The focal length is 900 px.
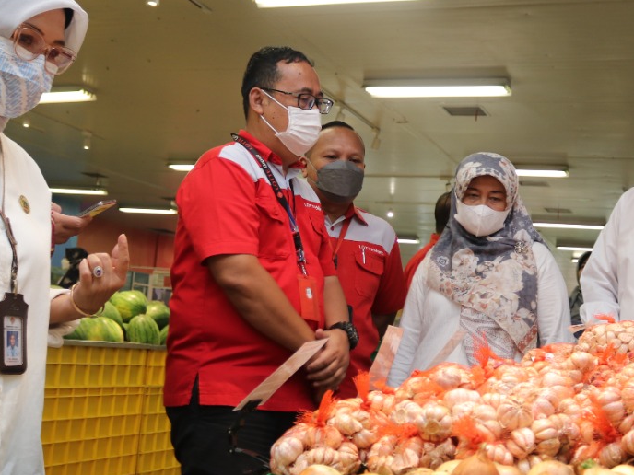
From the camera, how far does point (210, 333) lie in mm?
2581

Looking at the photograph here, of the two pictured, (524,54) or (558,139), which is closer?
(524,54)

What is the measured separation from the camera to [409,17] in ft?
24.5

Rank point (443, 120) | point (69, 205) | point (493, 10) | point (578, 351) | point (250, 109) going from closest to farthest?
point (578, 351) < point (250, 109) < point (493, 10) < point (443, 120) < point (69, 205)

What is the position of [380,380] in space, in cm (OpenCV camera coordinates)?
(17, 39, 244)

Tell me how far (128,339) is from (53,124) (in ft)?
23.3

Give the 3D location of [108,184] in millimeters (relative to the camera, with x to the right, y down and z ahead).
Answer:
(-3753, -957, 16581)

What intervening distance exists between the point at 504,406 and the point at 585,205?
1434 cm

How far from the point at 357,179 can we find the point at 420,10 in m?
4.00

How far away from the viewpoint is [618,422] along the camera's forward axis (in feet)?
5.30

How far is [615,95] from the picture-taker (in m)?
9.17

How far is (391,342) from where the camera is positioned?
2.69 m

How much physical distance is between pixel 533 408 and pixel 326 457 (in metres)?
0.42

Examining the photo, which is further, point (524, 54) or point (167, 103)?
point (167, 103)

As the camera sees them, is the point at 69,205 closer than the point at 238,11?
No

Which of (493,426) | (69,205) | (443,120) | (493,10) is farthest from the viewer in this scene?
(69,205)

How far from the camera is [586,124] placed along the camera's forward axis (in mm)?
10418

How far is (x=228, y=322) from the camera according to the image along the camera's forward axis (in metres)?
2.57

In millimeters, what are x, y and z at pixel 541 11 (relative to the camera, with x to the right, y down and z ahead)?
(1796, -1811, 7149)

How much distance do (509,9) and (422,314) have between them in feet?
15.6

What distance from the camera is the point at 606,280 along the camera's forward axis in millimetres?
3113

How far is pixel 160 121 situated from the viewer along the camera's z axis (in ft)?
38.8

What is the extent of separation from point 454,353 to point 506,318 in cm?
20
